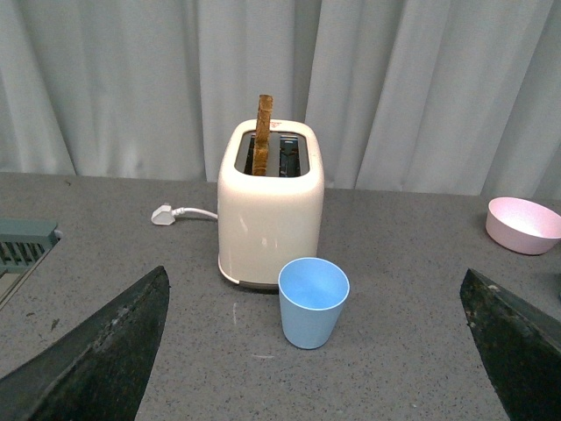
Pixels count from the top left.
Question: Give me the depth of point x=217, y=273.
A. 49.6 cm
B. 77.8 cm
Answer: A

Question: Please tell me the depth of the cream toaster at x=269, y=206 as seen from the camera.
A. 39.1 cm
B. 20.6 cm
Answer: A

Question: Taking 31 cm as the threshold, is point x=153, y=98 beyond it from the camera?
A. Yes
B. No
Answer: A

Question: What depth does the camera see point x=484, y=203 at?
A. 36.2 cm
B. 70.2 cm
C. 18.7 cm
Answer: B

